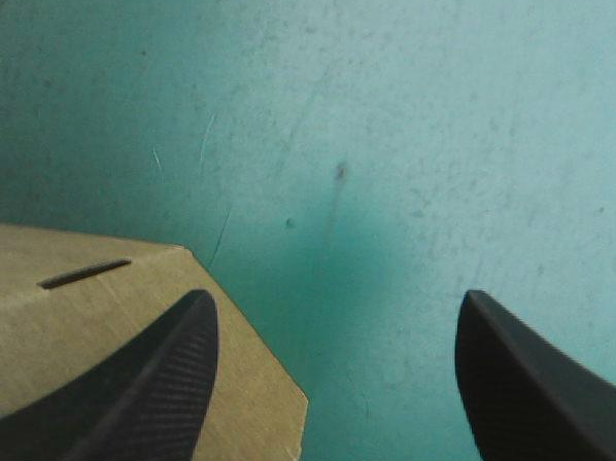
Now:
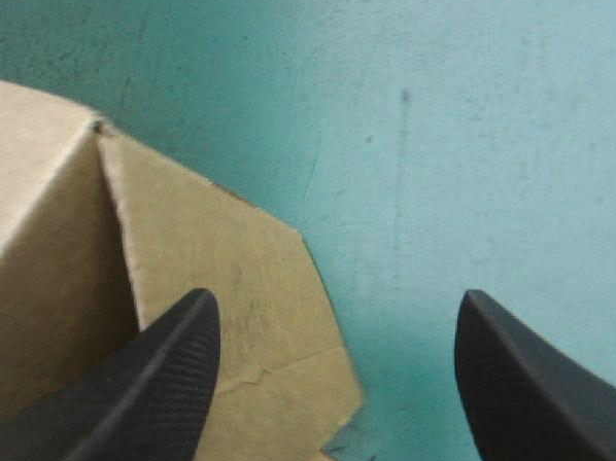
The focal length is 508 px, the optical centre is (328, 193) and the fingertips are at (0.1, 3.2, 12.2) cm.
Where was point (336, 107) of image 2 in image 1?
[254, 172]
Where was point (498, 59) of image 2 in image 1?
[457, 142]
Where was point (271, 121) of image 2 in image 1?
[168, 178]
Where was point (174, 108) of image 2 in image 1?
[39, 140]
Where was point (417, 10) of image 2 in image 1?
[373, 57]
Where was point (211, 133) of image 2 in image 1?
[87, 182]
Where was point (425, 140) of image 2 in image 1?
[356, 234]
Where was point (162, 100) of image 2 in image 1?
[22, 127]
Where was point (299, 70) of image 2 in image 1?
[211, 113]
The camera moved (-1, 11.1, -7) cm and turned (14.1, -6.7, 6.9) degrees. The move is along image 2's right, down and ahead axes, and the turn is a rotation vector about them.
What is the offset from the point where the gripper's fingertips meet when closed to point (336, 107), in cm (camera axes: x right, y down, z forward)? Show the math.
In image 1: (254, 172)
Lens distortion: small
With the camera's turn undone = (254, 172) rotated by (-14.1, 6.7, -6.9) degrees = (319, 304)
Shift in y = 304 − 107 = 197 px
Pixels from centre = 304 − 193 = 111 px
Depth = (focal length × move down − pixels from centre × move ahead) / shift = (508 × 11.1 − 111 × (-7)) / 197 = (5638.8 − (-777)) / 197 = 6415.8 / 197 = 32.6 cm
Right of the camera = (x − centre x) × depth / focal length = (336 − 328) × 32.6 / 508 = 0.5 cm
Down from the camera = (y − centre y) × depth / focal length = (107 − 193) × 32.6 / 508 = -5.5 cm
From the fingertips = (right, down, depth) − fingertips = (0.5, -5.5, 32.6) − (0.1, 3.2, 12.2) = (0.4, -8.7, 20.4) cm
If I closed now, would that point be between the fingertips? no
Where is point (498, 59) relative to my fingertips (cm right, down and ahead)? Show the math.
In image 1: (457, 142)
Lens distortion: small
With the camera's turn undone = (457, 142) rotated by (-14.1, 6.7, -6.9) degrees = (523, 248)
Shift in y = 248 − 59 = 189 px
Pixels from centre = 248 − 193 = 55 px
Depth = (focal length × move down − pixels from centre × move ahead) / shift = (508 × 11.1 − 55 × (-7)) / 189 = (5638.8 − (-385)) / 189 = 6023.8 / 189 = 31.9 cm
Right of the camera = (x − centre x) × depth / focal length = (498 − 328) × 31.9 / 508 = 10.7 cm
Down from the camera = (y − centre y) × depth / focal length = (59 − 193) × 31.9 / 508 = -8.4 cm
From the fingertips = (right, down, depth) − fingertips = (10.7, -8.4, 31.9) − (0.1, 3.2, 12.2) = (10.6, -11.6, 19.7) cm
If I closed now, would that point be between the fingertips? no
